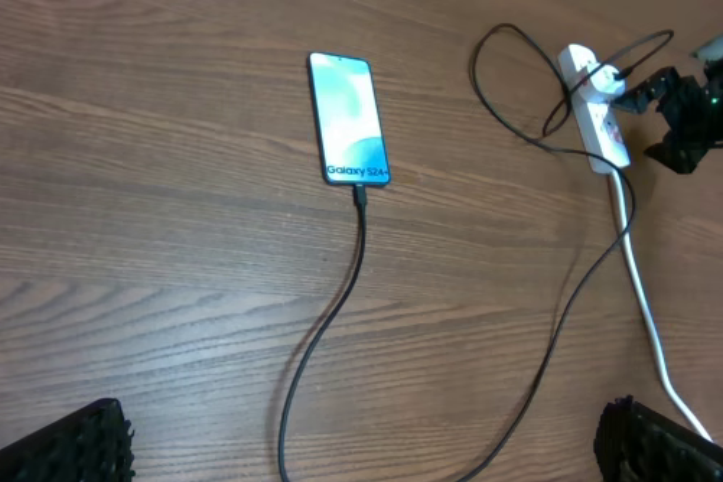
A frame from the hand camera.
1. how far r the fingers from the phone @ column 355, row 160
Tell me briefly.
It measures 41.9cm.
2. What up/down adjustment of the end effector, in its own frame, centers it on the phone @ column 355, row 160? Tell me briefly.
It's 5.0cm down.
